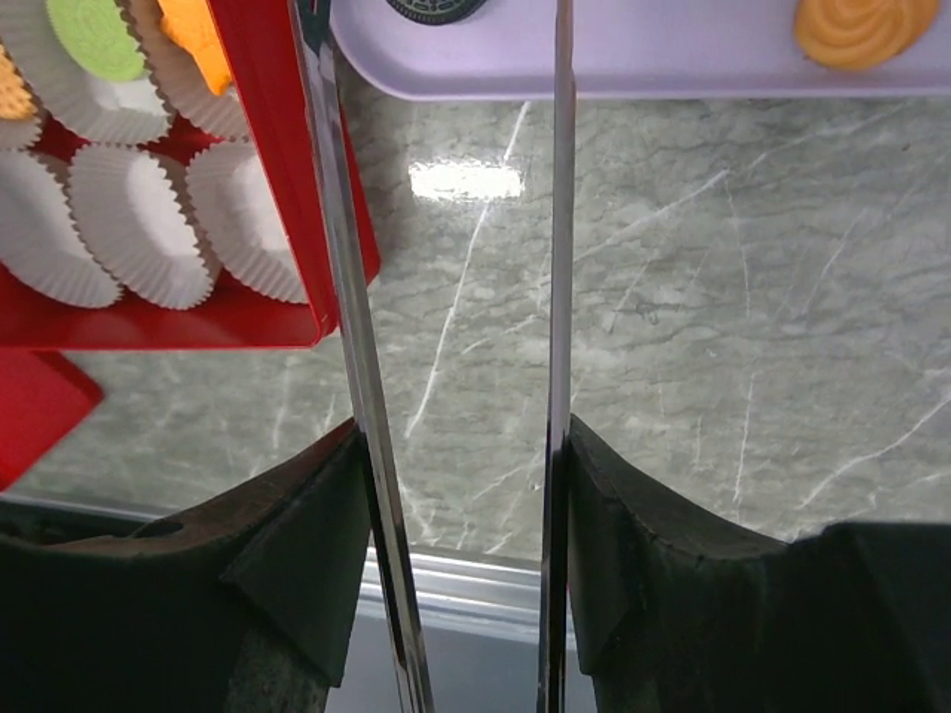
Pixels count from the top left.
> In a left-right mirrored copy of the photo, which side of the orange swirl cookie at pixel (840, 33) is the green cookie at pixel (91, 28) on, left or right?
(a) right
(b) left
a
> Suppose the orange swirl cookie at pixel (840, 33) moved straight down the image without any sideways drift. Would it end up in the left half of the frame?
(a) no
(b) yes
a
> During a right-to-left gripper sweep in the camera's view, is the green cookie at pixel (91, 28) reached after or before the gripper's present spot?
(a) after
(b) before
a
